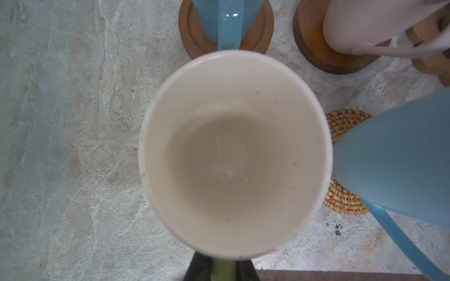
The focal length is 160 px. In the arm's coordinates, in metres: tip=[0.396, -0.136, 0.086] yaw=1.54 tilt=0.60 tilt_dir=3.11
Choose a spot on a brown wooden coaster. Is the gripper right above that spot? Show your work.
Brown wooden coaster: pixel (255, 42)
Where the gripper would land: (215, 241)
Gap right in the image ≈ 0.046 m
Gap up in the image ≈ 0.176 m
Image right, in the arm's axes = (cos(yaw), sin(yaw)) = (cos(1.54), sin(1.54)) = (0.031, 1.000)
Image up, in the arm's axes = (-sin(yaw), cos(yaw)) = (-1.000, 0.031)
Move = gap right × image right + gap up × image up = 0.046 × (0.031, 1.000) + 0.176 × (-1.000, 0.031) = (-0.175, 0.051) m
New position = tip + move = (0.396, -0.136) + (-0.175, 0.051) = (0.221, -0.085) m
Distance to move = √((-0.175)² + 0.051²) = 0.182 m
Lined up (within 0.02 m)? 0.182 ≥ 0.02, so no
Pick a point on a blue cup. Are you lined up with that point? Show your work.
Blue cup: pixel (227, 18)
Where the gripper would land: (215, 241)
Gap right in the image ≈ 0.006 m
Gap up in the image ≈ 0.122 m
Image right, in the arm's axes = (cos(yaw), sin(yaw)) = (cos(1.54), sin(1.54)) = (0.031, 1.000)
Image up, in the arm's axes = (-sin(yaw), cos(yaw)) = (-1.000, 0.031)
Move = gap right × image right + gap up × image up = 0.006 × (0.031, 1.000) + 0.122 × (-1.000, 0.031) = (-0.122, 0.010) m
New position = tip + move = (0.396, -0.136) + (-0.122, 0.010) = (0.274, -0.126) m
Distance to move = √((-0.122)² + 0.010²) = 0.122 m
Lined up (within 0.02 m)? 0.122 ≥ 0.02, so no
